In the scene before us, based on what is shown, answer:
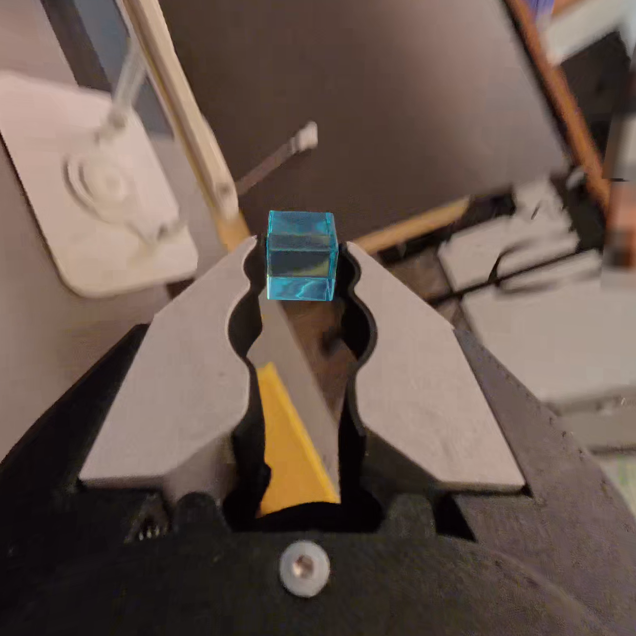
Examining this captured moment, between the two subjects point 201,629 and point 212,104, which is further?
point 212,104

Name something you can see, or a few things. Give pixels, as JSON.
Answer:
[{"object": "clear cyan cube", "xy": [301, 256]}]

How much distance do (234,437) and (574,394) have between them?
5.054m

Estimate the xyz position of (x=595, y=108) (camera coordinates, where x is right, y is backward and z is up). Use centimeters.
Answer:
(92.5, -136.1, 71.1)

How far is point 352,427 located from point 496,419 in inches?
1.01

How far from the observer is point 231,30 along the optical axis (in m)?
0.309

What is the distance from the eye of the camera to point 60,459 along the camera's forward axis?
0.066 m

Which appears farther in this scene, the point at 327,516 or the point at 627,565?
the point at 327,516

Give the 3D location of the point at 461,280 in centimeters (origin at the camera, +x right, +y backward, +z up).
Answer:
(149.3, -438.5, 43.6)

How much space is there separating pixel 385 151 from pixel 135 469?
0.331 meters

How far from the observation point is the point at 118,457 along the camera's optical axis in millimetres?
67

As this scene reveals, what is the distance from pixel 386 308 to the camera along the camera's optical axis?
0.330 feet

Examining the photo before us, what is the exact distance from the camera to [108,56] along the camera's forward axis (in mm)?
473

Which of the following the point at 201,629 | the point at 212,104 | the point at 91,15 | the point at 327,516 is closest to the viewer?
the point at 201,629

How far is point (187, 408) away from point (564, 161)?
53.0 centimetres

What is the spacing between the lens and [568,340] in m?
4.131

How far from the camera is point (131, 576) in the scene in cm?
5.0

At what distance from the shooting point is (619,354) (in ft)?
13.111
